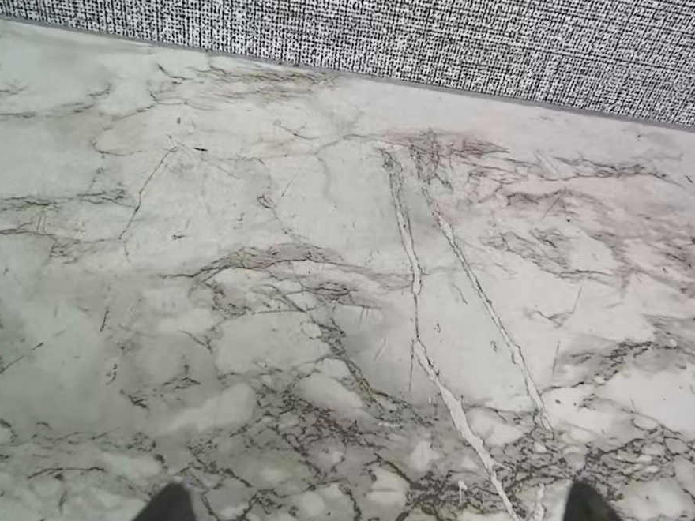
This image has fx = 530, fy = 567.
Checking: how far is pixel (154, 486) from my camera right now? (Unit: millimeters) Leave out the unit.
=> 243
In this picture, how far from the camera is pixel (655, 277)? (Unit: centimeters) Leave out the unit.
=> 36.1
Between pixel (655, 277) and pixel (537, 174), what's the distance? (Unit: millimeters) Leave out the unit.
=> 107
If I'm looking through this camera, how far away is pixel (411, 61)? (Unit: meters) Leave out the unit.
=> 0.473
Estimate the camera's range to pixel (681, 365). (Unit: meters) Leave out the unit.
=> 0.322
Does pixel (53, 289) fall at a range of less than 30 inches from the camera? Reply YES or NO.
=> YES.
